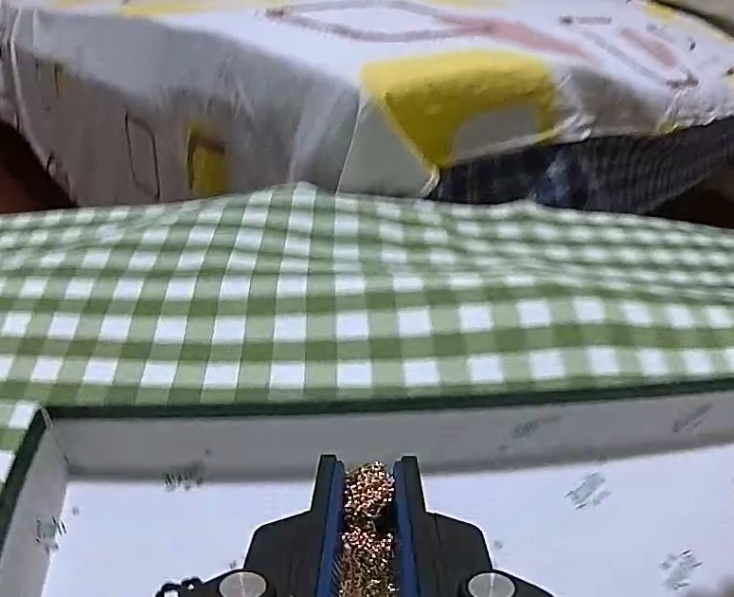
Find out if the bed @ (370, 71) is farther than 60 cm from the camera no
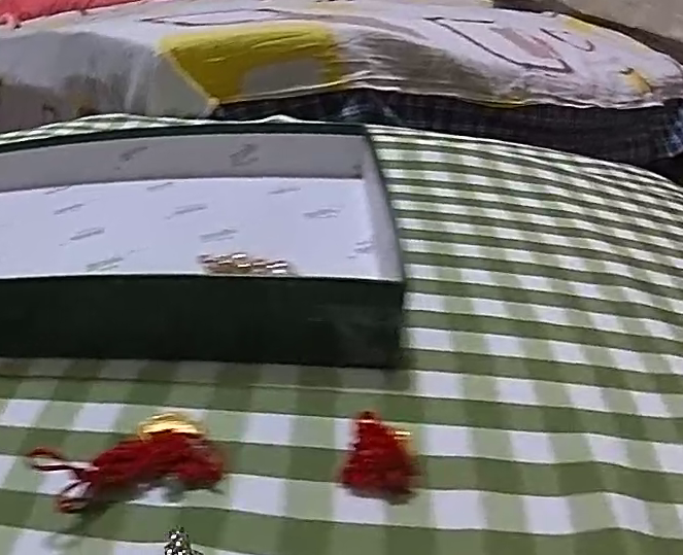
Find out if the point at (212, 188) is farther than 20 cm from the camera yes
